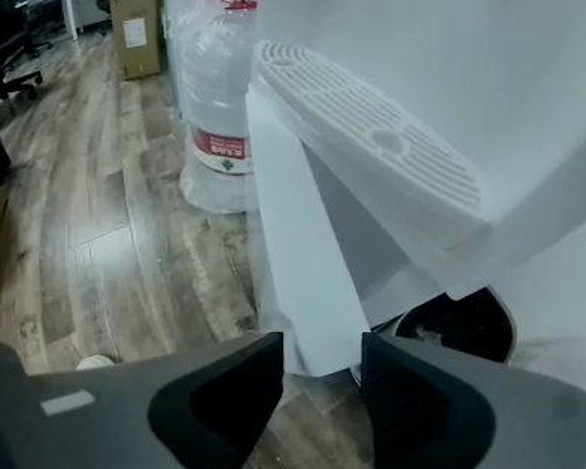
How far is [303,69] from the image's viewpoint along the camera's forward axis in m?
0.139

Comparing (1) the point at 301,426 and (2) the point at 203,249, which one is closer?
(1) the point at 301,426

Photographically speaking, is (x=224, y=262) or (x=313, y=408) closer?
(x=313, y=408)

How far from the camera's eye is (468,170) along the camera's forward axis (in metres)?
0.099

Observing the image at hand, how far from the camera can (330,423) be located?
1.240 ft

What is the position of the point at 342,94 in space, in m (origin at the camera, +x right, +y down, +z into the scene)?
(0.029, -0.087, 0.123)

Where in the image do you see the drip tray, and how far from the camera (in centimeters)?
[369, 131], 10.4 centimeters

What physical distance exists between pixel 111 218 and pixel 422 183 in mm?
748

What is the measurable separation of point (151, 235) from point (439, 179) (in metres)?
0.641

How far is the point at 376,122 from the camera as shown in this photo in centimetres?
11.0

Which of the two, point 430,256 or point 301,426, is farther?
point 301,426

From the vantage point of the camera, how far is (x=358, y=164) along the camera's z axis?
0.105m

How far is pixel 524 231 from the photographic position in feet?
0.228

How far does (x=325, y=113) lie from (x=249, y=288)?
1.523 ft

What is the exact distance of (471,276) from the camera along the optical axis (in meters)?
0.101

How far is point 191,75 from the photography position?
33.5 cm

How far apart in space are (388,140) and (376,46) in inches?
3.15

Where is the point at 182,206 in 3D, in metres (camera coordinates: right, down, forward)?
(-0.315, -0.078, 0.614)
